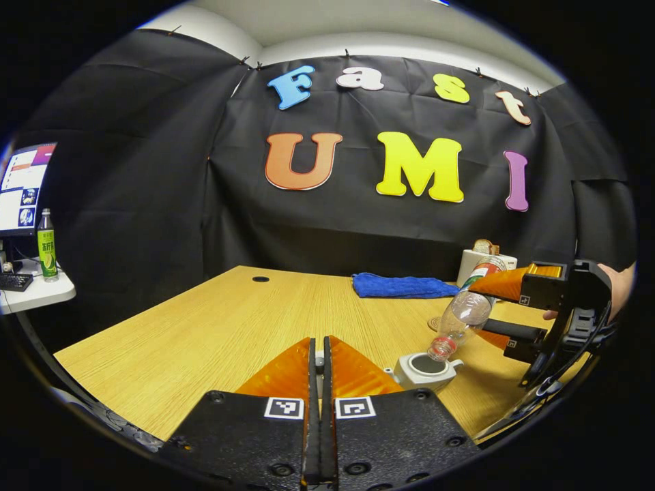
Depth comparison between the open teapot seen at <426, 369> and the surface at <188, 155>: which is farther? surface at <188, 155>
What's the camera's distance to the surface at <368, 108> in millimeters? 721
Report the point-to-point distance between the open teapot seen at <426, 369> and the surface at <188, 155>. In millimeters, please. 956
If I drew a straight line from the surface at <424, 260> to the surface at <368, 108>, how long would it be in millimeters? 735
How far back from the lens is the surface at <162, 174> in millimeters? 548
